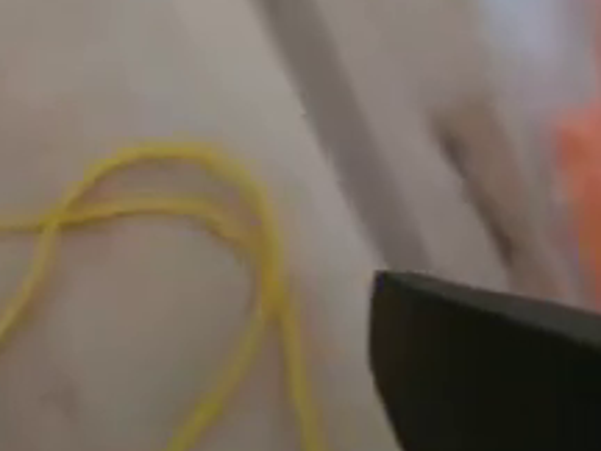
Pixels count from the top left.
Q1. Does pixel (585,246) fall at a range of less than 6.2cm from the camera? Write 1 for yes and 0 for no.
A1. 0

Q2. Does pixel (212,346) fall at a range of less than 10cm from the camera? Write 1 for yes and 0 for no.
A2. 0

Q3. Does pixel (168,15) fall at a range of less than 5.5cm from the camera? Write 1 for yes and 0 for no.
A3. 0

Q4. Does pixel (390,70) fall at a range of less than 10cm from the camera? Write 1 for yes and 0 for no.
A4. 0

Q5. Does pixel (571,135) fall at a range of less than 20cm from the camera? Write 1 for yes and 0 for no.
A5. 1

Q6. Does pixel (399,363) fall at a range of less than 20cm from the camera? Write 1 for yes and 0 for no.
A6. 1

